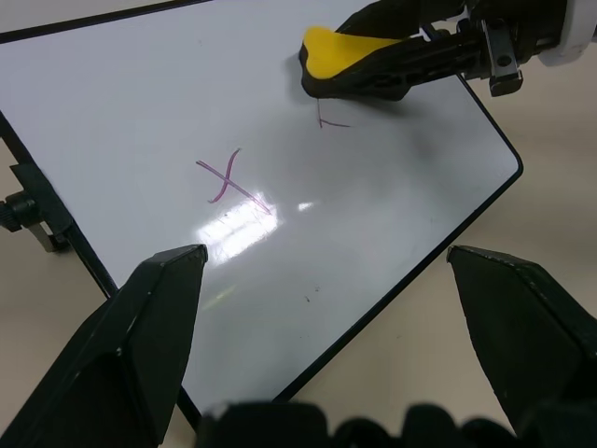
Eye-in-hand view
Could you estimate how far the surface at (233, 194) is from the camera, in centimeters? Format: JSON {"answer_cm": 18.2}
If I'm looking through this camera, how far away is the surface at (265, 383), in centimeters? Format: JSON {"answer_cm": 16.0}
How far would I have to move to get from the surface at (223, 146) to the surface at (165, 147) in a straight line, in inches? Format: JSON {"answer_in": 1.1}
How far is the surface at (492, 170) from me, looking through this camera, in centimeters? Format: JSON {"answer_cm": 26.6}
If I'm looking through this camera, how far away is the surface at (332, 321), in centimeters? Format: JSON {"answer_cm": 18.1}
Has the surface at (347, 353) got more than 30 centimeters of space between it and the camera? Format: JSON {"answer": false}
